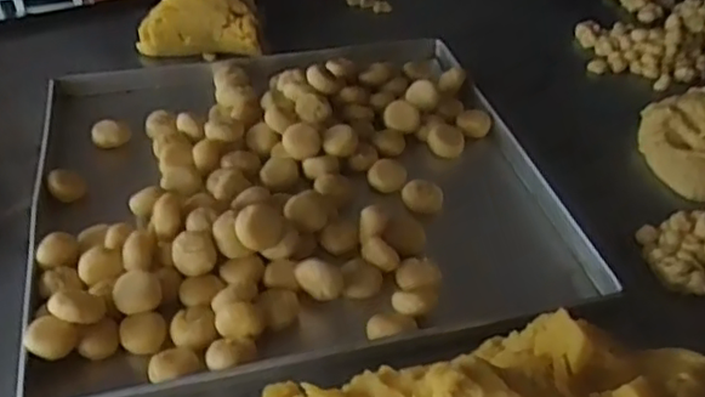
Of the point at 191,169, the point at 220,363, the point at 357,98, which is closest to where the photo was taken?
the point at 220,363

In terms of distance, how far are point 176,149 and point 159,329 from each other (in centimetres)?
25.9

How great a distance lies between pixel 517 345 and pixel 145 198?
40.1cm

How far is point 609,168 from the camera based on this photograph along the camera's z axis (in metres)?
0.822

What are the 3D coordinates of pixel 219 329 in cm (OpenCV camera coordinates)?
(-11.3, 11.1, 61.2)

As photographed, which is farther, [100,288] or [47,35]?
[47,35]

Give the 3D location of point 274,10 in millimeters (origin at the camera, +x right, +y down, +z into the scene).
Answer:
(-122, -294, 1180)

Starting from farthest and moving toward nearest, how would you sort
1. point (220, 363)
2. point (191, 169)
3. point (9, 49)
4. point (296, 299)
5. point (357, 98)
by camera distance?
point (9, 49), point (357, 98), point (191, 169), point (296, 299), point (220, 363)

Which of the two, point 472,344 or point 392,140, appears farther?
point 392,140

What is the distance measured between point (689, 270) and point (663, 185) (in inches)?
6.67

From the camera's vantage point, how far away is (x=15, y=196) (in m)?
0.783

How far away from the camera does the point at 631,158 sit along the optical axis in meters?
0.840

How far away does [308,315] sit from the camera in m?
0.673

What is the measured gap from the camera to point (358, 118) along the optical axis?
0.868 metres

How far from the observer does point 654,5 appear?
3.699 ft

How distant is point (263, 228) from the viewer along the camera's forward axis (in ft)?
2.164

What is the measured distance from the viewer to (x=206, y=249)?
655mm

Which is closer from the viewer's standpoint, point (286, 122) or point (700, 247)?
point (700, 247)

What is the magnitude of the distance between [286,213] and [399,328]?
16.9 centimetres

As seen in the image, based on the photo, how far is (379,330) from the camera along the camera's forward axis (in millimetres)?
611

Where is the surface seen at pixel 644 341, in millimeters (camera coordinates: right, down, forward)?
(248, 121, 612)

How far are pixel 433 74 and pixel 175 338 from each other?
55.3cm

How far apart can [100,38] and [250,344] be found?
0.671 meters
